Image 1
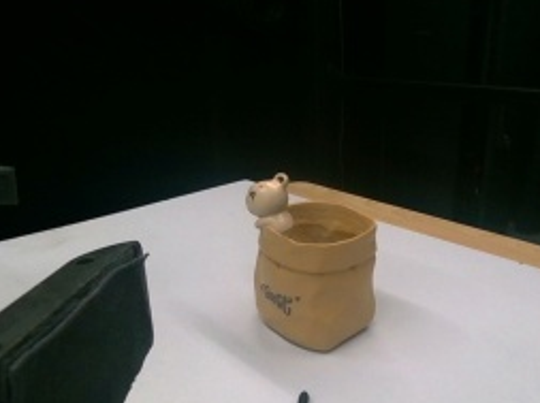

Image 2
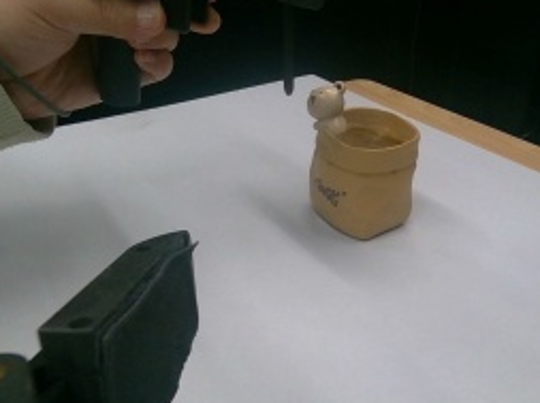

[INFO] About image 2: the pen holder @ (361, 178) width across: 78 millimeters
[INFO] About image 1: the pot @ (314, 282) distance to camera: 278 millimeters
